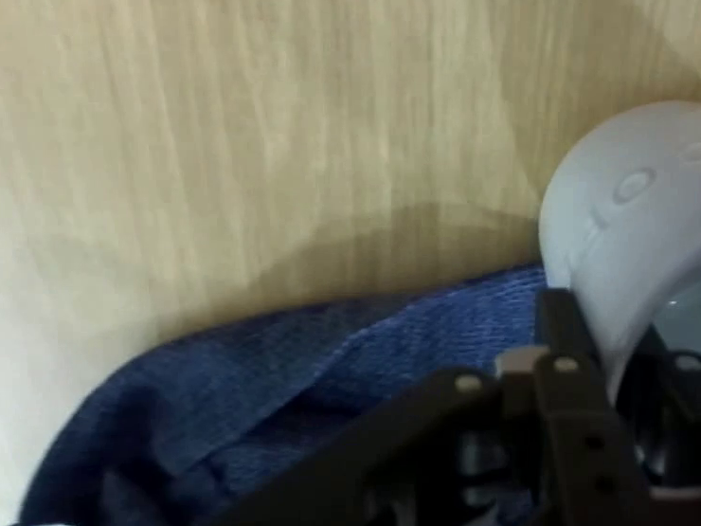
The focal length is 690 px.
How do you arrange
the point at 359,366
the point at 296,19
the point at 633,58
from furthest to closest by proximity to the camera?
the point at 359,366
the point at 296,19
the point at 633,58

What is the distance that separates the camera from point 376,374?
0.30 meters

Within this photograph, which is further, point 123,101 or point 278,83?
point 123,101

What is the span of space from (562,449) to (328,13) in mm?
190

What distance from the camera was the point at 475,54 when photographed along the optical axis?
0.23 metres

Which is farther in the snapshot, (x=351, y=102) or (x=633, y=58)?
(x=351, y=102)

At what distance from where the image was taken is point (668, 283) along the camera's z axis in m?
0.12

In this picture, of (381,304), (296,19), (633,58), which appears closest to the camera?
(633,58)

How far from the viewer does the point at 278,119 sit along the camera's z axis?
266mm

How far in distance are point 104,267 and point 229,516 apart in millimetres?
250

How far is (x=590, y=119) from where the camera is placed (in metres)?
0.23

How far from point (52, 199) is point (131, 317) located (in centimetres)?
6.0

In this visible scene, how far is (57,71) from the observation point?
28.6 cm

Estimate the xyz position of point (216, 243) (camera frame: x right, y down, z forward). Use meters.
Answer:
(-0.054, -0.008, 0.300)

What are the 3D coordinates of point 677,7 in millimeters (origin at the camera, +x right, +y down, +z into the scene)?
(102, -81, 205)

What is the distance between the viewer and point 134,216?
30.6 cm

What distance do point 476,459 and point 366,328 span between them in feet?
0.50

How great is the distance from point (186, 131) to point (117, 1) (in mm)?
50

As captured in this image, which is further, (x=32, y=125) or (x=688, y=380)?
(x=32, y=125)

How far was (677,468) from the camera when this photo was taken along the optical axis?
0.369 ft

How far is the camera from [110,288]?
0.33 metres

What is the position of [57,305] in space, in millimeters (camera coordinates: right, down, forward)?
(-132, 19, 342)

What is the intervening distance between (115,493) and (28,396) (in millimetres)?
84
